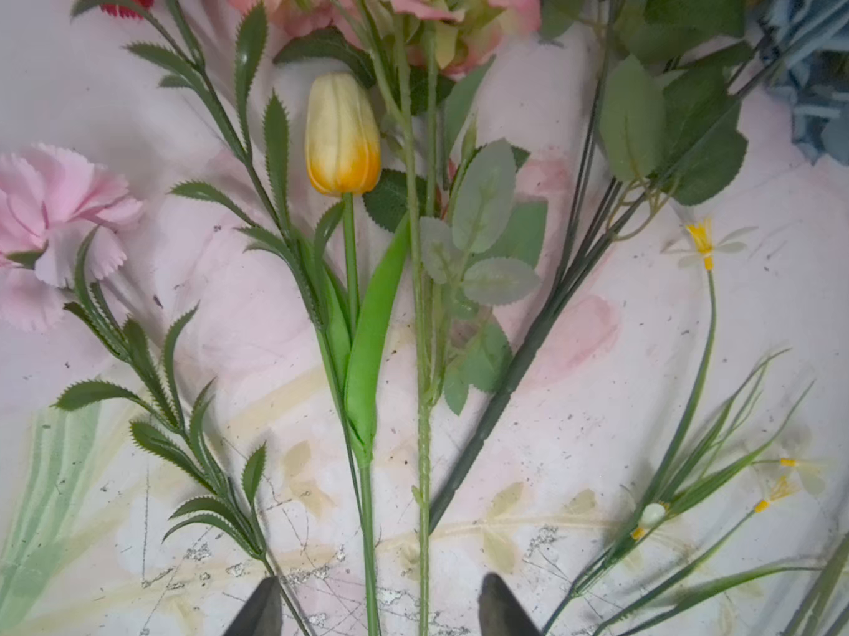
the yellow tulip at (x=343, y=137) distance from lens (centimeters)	16.6
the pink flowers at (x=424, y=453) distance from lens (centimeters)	20.1
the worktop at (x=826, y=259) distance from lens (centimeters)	24.1
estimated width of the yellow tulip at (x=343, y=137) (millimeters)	31
